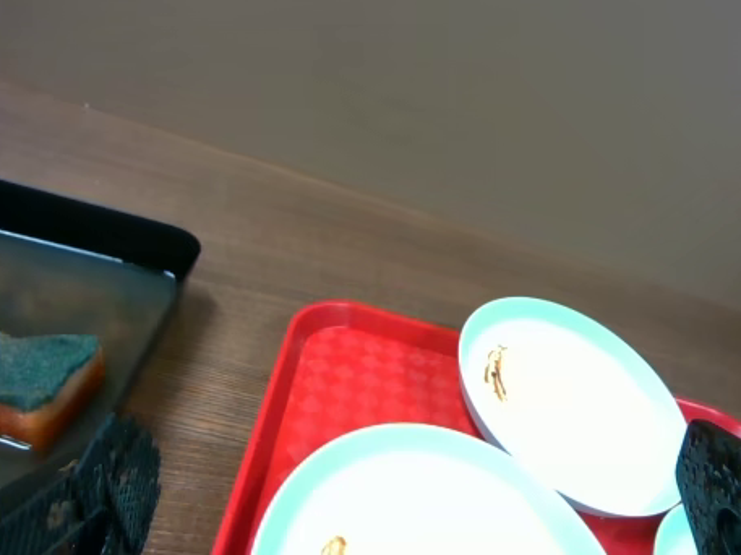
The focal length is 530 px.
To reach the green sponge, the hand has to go left.
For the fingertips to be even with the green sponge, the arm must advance 11.6 centimeters.
